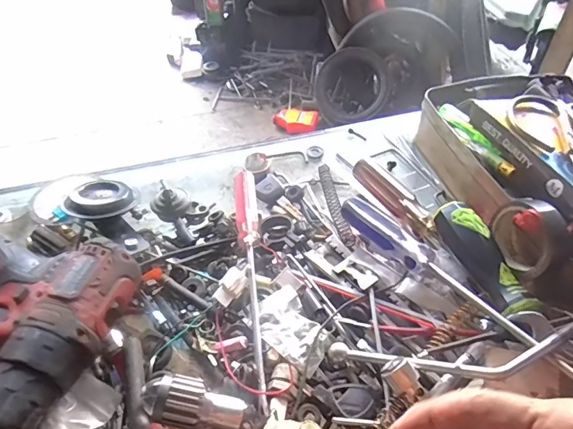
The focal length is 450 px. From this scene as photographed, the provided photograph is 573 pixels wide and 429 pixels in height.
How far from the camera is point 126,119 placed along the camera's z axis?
2.34 metres

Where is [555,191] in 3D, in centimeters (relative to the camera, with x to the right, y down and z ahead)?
(20.6, -1.8, 34.5)

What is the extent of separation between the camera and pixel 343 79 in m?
2.26

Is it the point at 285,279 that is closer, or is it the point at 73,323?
the point at 73,323

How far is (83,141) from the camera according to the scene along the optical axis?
2.19 metres

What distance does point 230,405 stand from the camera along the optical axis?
28.4 centimetres

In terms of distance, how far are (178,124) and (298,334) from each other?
212.9 centimetres

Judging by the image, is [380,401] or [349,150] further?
[349,150]

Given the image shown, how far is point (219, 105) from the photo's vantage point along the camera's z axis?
94.57 inches

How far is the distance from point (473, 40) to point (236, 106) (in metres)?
1.18

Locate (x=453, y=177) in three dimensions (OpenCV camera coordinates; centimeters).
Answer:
(16.2, -3.6, 43.6)

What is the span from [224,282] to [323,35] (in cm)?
248.5

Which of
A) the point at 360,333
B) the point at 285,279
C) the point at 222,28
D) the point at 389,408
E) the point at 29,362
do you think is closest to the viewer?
the point at 29,362

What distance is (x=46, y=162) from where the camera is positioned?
2038 millimetres

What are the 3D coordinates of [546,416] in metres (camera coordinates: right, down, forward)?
(0.111, 0.087, 0.192)

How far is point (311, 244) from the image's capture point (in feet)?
1.29

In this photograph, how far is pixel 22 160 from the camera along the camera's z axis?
208.0 cm

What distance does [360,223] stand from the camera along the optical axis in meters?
0.38

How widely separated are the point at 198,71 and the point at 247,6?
472mm

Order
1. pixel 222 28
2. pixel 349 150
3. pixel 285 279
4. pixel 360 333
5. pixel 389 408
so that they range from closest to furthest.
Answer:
1. pixel 389 408
2. pixel 360 333
3. pixel 285 279
4. pixel 349 150
5. pixel 222 28

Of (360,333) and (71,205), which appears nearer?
(360,333)

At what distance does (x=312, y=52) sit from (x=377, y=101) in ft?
1.89

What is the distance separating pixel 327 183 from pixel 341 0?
2046mm
